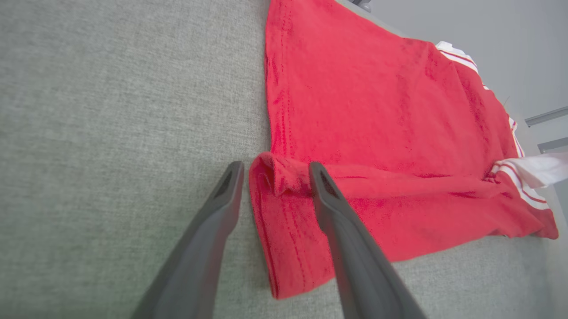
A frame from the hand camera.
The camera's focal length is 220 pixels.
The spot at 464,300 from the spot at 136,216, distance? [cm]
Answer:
24.3 cm.
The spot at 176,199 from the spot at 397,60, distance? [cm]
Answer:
25.6 cm.
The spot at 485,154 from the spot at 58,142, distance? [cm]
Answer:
37.9 cm.
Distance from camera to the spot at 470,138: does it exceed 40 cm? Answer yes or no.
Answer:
No.
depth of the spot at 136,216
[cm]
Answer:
9.3 cm.
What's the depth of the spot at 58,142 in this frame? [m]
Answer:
0.089 m.
